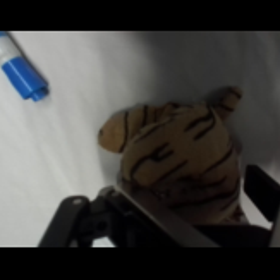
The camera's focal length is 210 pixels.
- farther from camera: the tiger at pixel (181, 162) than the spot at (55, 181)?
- No.
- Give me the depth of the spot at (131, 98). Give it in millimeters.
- 152mm.
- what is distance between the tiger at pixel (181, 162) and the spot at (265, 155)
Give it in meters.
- 0.087m.
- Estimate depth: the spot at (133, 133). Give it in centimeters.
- 14.3cm.
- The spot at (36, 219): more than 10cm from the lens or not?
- Yes.
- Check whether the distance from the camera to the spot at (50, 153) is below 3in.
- No.
